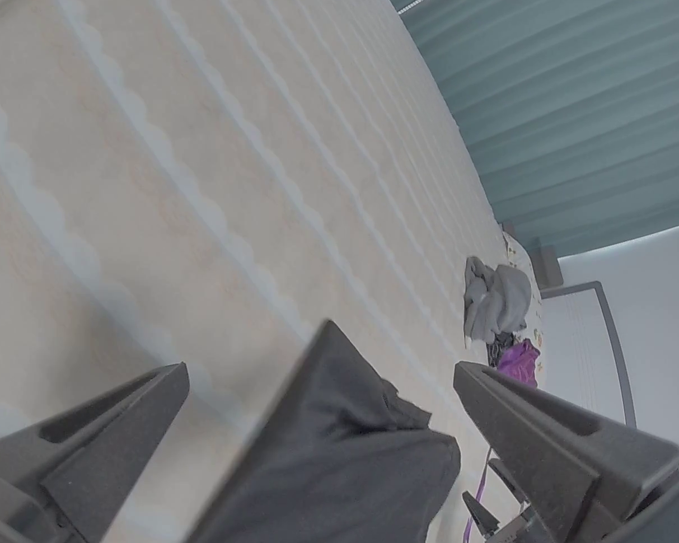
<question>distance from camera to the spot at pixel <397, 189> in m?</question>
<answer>0.400 m</answer>
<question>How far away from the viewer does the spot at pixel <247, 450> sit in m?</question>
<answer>0.160 m</answer>
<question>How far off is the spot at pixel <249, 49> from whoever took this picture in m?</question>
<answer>0.215 m</answer>
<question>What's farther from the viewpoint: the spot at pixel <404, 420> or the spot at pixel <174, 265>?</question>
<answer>the spot at pixel <404, 420></answer>
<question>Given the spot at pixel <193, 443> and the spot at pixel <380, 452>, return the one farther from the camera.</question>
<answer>the spot at pixel <380, 452></answer>
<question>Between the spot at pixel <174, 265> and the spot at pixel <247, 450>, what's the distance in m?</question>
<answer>0.119 m</answer>
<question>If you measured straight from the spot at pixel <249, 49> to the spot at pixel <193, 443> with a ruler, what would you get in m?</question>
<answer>0.311 m</answer>
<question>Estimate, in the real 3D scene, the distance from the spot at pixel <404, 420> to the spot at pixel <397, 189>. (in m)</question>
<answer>0.294 m</answer>
